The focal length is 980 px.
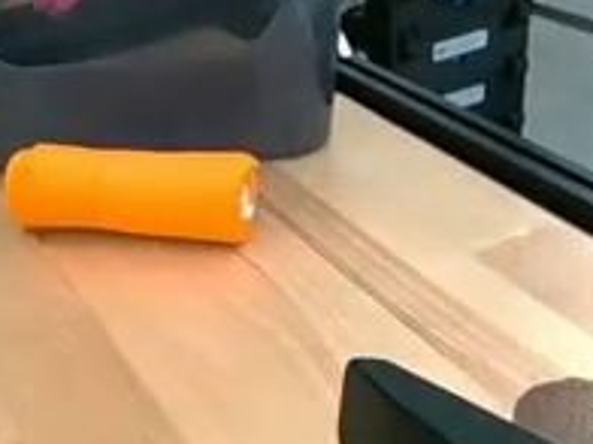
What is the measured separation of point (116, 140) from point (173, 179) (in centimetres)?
6.9

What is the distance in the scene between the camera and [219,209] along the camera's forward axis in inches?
16.62

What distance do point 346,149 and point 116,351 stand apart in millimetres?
180

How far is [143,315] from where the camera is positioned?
402 mm

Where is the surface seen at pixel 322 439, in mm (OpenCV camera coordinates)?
(7, 73, 341)

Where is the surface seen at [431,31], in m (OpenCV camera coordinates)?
(0.089, -0.134, 0.736)

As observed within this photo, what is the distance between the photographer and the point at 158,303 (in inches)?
16.10

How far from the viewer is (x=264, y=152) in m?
0.493

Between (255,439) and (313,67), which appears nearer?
(255,439)

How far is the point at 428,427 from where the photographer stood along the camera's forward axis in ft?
0.300

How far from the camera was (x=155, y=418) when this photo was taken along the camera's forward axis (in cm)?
35.1

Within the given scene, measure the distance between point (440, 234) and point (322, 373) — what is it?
0.102 metres

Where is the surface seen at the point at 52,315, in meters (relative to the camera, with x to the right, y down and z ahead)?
(-0.103, 0.040, 0.405)

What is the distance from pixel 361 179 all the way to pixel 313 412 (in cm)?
15.9

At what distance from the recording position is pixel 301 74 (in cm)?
47.1

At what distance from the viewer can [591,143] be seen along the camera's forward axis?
79.18 inches

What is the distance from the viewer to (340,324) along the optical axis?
39.3cm

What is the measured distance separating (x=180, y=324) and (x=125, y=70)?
13.4 centimetres

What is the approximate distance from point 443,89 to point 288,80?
1.035 feet
